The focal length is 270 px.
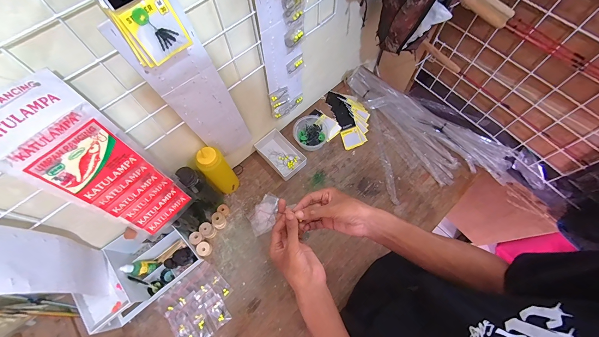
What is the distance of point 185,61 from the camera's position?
1.299ft

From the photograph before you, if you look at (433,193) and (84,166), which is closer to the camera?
(84,166)

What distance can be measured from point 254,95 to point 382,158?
39.3cm

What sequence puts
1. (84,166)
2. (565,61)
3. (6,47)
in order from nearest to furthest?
(6,47) → (84,166) → (565,61)

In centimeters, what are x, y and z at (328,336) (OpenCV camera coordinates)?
(4.2, 24.5, 39.1)

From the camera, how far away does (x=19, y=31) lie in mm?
263

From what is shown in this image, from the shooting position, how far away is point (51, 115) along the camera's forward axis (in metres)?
0.32

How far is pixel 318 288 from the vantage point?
0.41m

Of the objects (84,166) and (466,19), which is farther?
(466,19)

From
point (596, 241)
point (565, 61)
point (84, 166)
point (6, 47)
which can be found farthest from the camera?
point (596, 241)

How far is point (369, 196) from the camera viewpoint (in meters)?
0.72

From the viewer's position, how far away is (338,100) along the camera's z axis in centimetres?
83.7

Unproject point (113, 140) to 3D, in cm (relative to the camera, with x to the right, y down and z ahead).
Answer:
(-26.8, -4.1, 38.0)

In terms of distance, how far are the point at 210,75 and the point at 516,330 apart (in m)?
0.51

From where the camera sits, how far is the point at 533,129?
66.9 centimetres

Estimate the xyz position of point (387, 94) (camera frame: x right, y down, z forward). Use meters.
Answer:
(0.263, -0.222, 0.796)

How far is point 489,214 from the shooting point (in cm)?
97.9

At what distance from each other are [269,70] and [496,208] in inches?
35.94

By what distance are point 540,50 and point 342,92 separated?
1.571ft

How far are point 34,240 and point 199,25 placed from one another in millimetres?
411

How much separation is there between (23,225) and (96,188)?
129mm

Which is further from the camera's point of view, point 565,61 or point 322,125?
point 322,125

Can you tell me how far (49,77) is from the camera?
28.9cm
